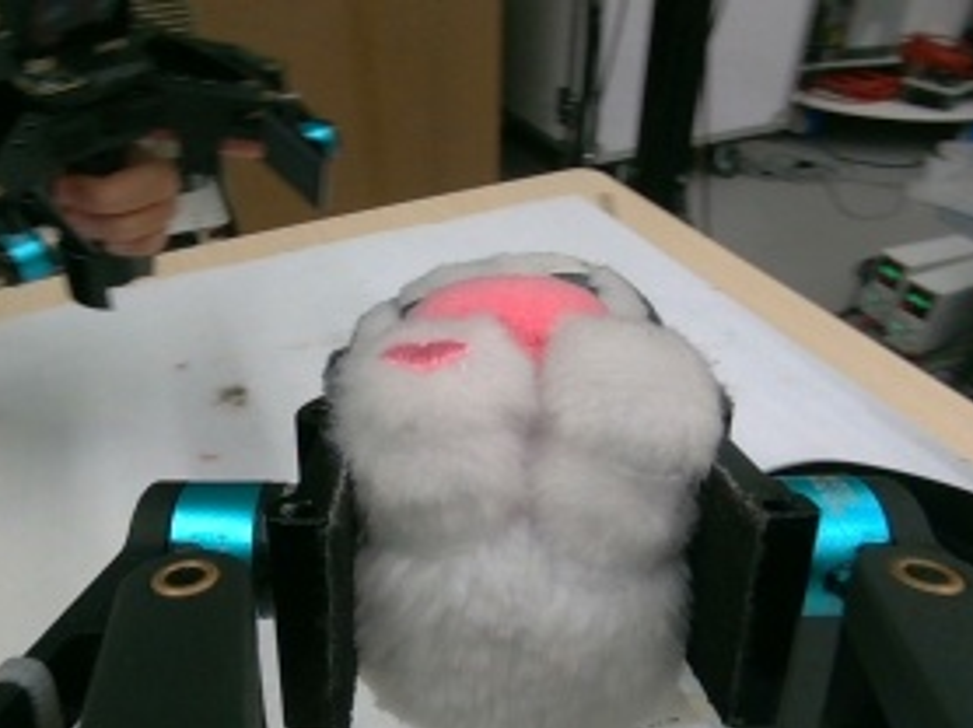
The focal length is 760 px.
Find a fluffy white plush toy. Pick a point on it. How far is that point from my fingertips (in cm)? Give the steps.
Where the fingertips would meet: at (487, 463), depth ≈ 11.2 cm
Fluffy white plush toy: at (533, 407), depth ≈ 8.8 cm
Ahead = object depth − fingertip depth = 8.8 − 11.2 = -2.4 cm
Right of the fingertips ≈ 0.4 cm
Down from the fingertips ≈ -0.8 cm
Total distance = √(ahead² + right² + down²) = √((-2.4)² + 0.4² + (-0.8)²) = 2.6 cm
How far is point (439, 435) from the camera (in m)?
0.08
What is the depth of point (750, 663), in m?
0.08
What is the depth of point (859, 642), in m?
0.07
